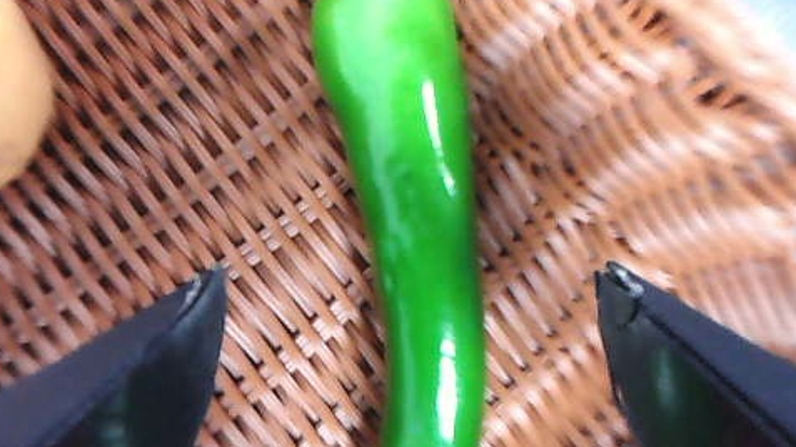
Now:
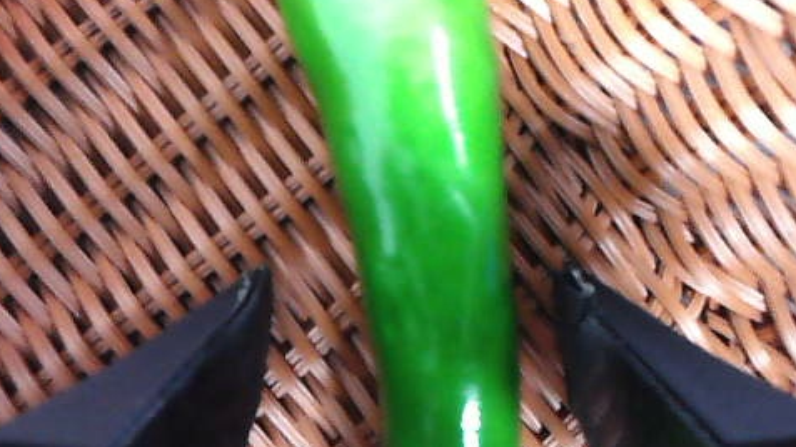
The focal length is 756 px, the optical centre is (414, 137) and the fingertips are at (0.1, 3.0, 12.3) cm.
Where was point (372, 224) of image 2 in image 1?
[379, 211]
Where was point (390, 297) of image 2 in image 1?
[392, 263]
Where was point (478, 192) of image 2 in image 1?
[452, 189]
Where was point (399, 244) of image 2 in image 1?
[398, 225]
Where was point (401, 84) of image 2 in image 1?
[398, 114]
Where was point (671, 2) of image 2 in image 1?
[587, 62]
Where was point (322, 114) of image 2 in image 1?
[343, 136]
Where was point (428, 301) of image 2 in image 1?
[418, 264]
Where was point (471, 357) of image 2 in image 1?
[448, 303]
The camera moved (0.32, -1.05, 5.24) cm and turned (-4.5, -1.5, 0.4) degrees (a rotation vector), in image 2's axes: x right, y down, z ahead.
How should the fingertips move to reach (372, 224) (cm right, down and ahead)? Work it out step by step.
Match in image 1: (379, 211)
Lens distortion: small
Corrected for the turn = (379, 211) rotated by (4.5, 1.5, -0.4) degrees = (399, 152)
Parallax in y = 152 − 224 = -72 px
Pixels from centre = 152 − 137 = 15 px
Depth = (focal length × move down − pixels from centre × move ahead) ÷ parallax = (756 × (-1.05) − 15 × 5.24) ÷ (-72) = (-793.8 − 78.6) ÷ (-72) = -872.4 ÷ (-72) = 12.1 cm
Right of the camera = (x − centre x) × depth ÷ focal length = (372 − 414) × 12.1 ÷ 756 = -0.7 cm
Down from the camera = (y − centre y) × depth ÷ focal length = (224 − 137) × 12.1 ÷ 756 = 1.4 cm
From the fingertips = (right, down, depth) − fingertips = (-0.7, 1.4, 12.1) − (0.1, 3.0, 12.3) = (-0.8, -1.6, -0.2) cm
Between the fingers? maybe
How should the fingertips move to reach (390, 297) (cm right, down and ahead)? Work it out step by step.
Match in image 1: (392, 263)
Lens distortion: small
Corrected for the turn = (392, 263) rotated by (4.5, 1.5, -0.4) degrees = (413, 203)
Parallax in y = 203 − 297 = -94 px
Pixels from centre = 203 − 137 = 66 px
Depth = (focal length × move down − pixels from centre × move ahead) ÷ parallax = (756 × (-1.05) − 66 × 5.24) ÷ (-94) = (-793.8 − 345.84) ÷ (-94) = -1139.64 ÷ (-94) = 12.1 cm
Right of the camera = (x − centre x) × depth ÷ focal length = (390 − 414) × 12.1 ÷ 756 = -0.4 cm
Down from the camera = (y − centre y) × depth ÷ focal length = (297 − 137) × 12.1 ÷ 756 = 2.6 cm
From the fingertips = (right, down, depth) − fingertips = (-0.4, 2.6, 12.1) − (0.1, 3.0, 12.3) = (-0.5, -0.4, -0.2) cm
Between the fingers? yes
